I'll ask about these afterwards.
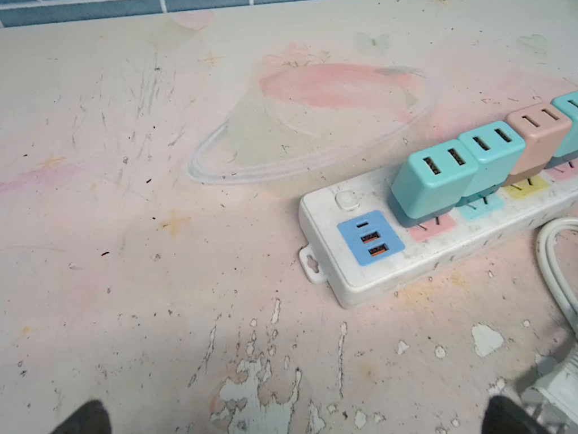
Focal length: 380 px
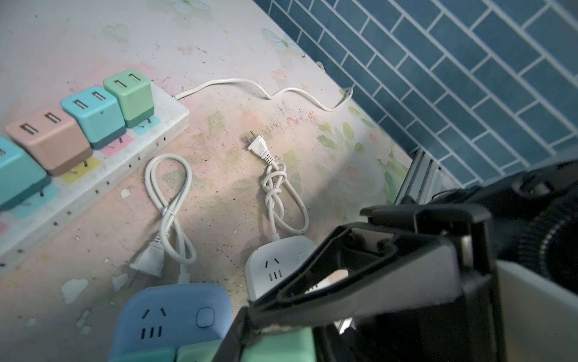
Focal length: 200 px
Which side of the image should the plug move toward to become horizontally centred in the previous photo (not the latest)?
left

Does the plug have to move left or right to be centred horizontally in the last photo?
right

